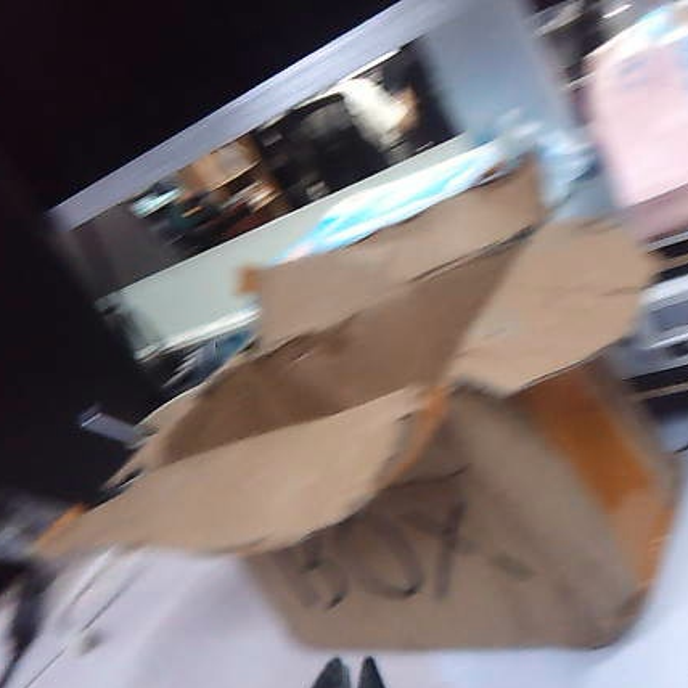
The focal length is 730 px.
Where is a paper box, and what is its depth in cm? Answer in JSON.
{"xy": [428, 478], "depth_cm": 28.4}
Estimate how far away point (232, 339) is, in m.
0.726
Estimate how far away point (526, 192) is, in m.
0.339
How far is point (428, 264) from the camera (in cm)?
35.6
